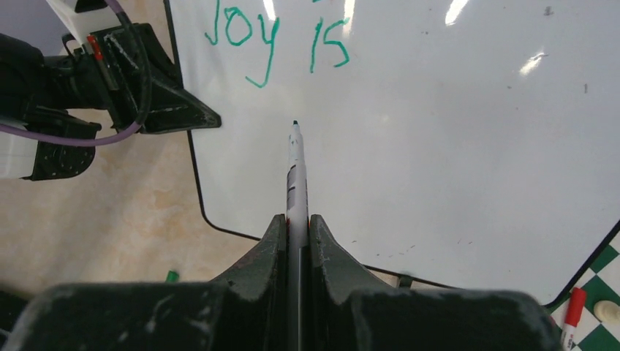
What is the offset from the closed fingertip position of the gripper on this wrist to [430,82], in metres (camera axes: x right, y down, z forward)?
(0.100, -0.097, 0.104)

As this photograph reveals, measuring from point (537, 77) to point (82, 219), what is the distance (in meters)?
0.584

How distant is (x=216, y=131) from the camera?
1.105ft

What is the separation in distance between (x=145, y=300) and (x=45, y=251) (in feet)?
1.925

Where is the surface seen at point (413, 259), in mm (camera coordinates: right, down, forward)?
(117, 93, 357)

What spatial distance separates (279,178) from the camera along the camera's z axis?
34.7 cm

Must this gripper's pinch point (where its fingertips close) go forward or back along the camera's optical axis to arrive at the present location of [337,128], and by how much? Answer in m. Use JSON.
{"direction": "forward", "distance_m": 0.146}

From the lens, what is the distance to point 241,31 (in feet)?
0.901

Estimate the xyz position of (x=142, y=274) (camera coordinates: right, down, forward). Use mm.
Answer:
(-234, 135, 438)

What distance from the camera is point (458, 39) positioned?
0.233 meters

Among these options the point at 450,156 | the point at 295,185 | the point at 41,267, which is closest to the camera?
the point at 295,185

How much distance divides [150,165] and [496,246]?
47.0 cm

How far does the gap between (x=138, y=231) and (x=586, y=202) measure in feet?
1.719

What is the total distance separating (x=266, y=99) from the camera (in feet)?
0.985

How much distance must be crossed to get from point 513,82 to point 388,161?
11.6 cm

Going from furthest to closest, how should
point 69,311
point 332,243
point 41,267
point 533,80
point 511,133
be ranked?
point 41,267, point 511,133, point 533,80, point 332,243, point 69,311

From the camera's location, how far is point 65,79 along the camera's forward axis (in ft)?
1.033

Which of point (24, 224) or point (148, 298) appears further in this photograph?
point (24, 224)

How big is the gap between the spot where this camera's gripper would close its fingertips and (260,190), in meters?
0.221

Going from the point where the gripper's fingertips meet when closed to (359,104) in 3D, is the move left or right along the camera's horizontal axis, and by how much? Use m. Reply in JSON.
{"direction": "right", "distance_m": 0.047}

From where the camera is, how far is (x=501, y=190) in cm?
28.3

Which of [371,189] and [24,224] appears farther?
[24,224]

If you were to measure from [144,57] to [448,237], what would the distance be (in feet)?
1.130

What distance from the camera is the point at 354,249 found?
374 mm

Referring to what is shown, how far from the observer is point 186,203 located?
0.456 meters

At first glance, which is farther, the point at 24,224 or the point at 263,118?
the point at 24,224

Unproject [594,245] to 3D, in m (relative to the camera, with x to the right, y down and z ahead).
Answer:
(0.261, 0.062, 0.287)
